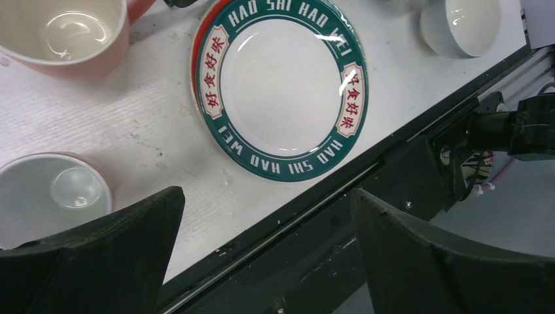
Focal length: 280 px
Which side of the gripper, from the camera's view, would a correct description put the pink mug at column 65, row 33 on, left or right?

left

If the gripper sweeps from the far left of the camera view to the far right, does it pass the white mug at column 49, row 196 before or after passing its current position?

before

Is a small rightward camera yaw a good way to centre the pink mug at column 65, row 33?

no

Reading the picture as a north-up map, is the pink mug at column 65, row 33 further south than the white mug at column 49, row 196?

no

